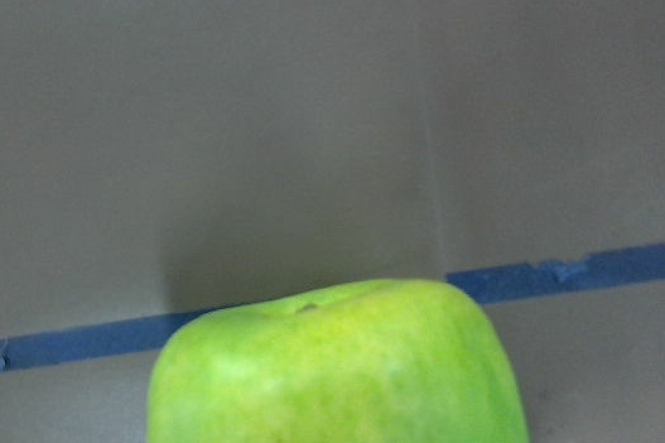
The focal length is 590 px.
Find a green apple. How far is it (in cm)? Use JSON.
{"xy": [337, 428], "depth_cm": 11.4}
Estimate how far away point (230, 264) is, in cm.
16.8
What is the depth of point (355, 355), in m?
0.12
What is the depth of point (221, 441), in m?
0.12
